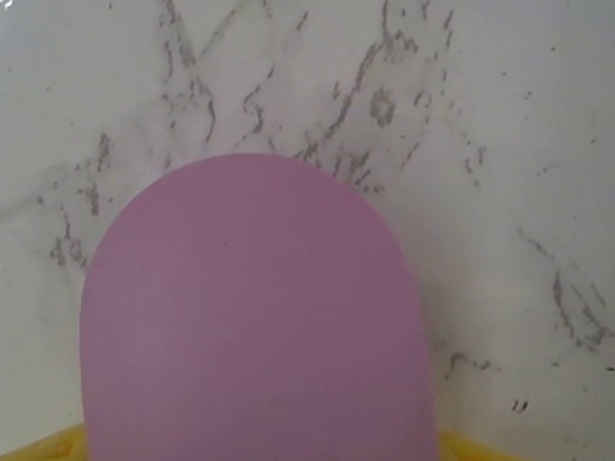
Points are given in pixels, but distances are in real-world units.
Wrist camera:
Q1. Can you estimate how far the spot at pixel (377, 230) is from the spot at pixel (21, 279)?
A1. ~5.5 cm

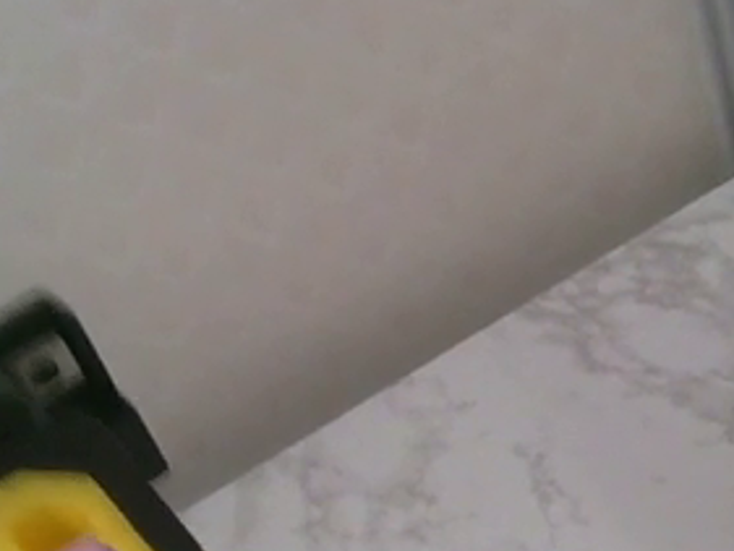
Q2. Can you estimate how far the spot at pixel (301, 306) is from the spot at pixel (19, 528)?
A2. ~66.2 cm

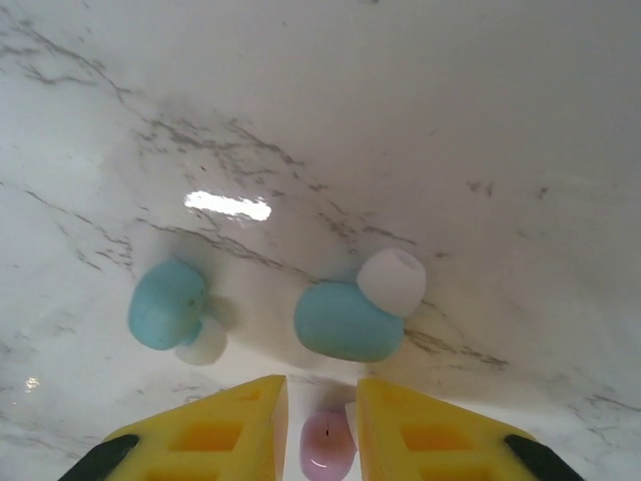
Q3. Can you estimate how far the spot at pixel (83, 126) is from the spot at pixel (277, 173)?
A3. ~4.0 cm

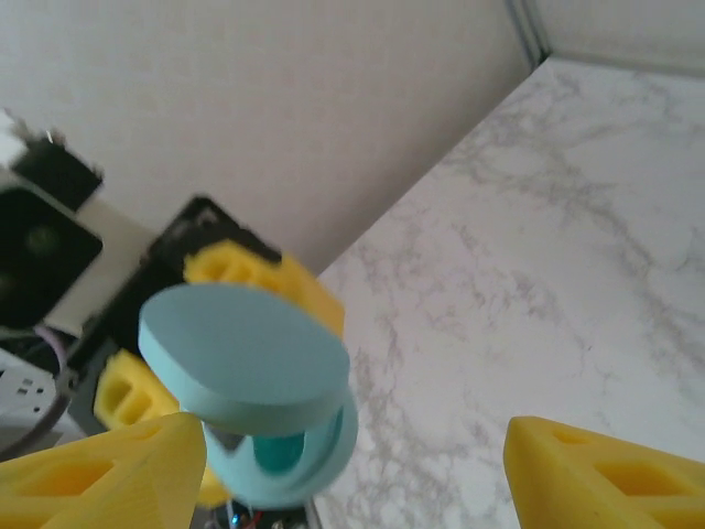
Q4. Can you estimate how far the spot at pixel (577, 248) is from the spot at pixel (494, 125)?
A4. ~31.0 cm

